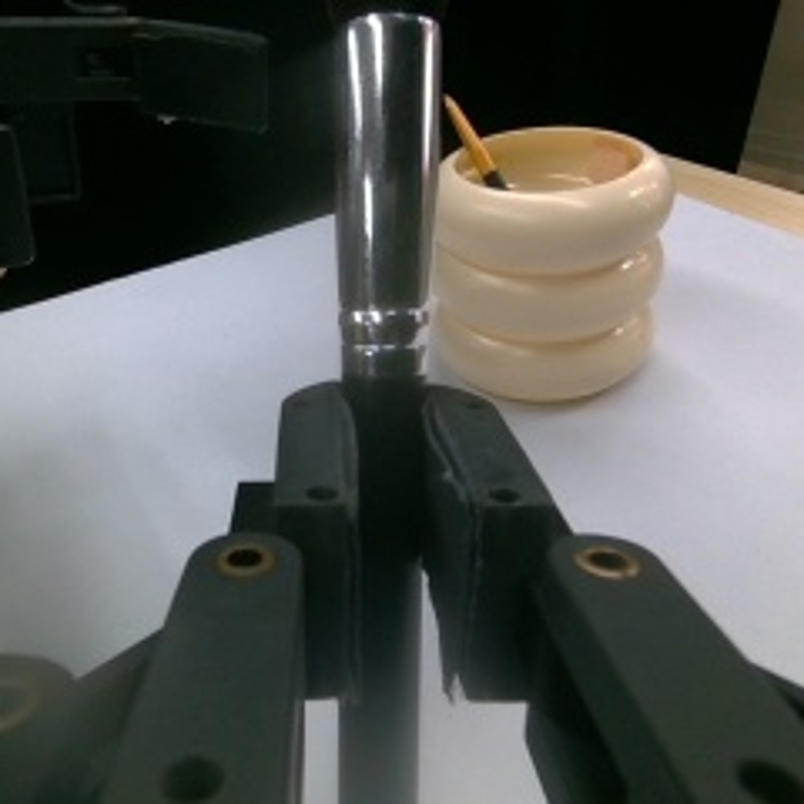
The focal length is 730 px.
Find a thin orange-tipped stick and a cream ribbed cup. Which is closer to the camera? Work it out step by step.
Thin orange-tipped stick: pixel (474, 142), depth ~ 32.4 cm
Cream ribbed cup: pixel (547, 256), depth ~ 28.1 cm
Comparison: 28.1 < 32.4
Closer to the camera: cream ribbed cup
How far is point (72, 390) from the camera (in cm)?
40.6
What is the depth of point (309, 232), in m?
0.53
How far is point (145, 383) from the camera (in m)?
0.40
